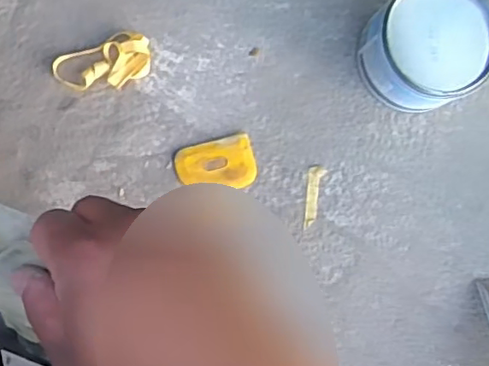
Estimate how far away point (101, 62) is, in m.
0.74
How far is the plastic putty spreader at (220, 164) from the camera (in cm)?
76.5
